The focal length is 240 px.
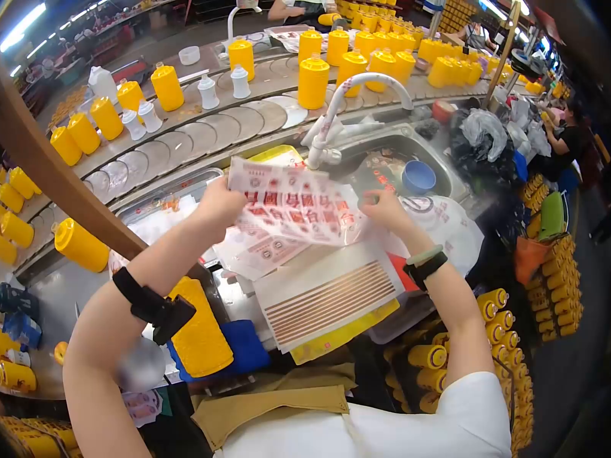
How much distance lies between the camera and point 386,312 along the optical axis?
44.4 cm

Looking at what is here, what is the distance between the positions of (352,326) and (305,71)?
2.253ft

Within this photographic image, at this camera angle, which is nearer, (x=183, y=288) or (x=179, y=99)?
(x=183, y=288)

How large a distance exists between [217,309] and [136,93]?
0.700 metres

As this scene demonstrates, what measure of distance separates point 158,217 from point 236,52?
0.633 m

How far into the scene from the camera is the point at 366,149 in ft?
2.311

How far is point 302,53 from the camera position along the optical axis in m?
0.764

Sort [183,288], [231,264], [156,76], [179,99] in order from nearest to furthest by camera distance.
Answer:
1. [183,288]
2. [231,264]
3. [156,76]
4. [179,99]

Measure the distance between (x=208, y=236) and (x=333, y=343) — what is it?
31.0 cm

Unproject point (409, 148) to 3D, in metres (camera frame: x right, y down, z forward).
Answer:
(0.362, -0.274, 0.721)

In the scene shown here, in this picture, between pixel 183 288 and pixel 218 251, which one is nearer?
pixel 183 288

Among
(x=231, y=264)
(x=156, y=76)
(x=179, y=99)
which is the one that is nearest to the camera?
(x=231, y=264)

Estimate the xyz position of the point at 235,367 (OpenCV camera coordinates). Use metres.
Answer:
(-0.114, 0.233, 0.331)

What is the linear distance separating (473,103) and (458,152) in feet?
1.706

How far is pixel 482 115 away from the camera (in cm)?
55.9

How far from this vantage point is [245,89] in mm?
661

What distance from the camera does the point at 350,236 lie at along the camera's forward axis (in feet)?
1.673

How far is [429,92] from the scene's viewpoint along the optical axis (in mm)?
867

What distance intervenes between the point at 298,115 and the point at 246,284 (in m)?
0.530

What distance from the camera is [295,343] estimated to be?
0.413 metres

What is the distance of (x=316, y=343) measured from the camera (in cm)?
41.4

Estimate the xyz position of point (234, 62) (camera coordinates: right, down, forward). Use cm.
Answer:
(-25.2, -60.5, 66.5)
